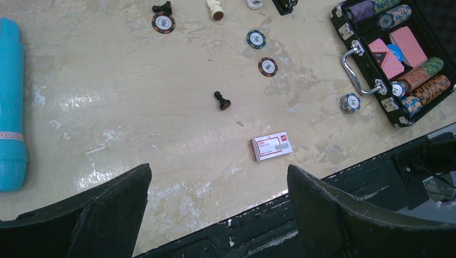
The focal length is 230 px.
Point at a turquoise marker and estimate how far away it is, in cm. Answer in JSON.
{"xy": [11, 108], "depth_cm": 29.1}
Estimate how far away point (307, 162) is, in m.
0.43
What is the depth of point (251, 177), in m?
0.39
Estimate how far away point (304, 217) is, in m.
0.12
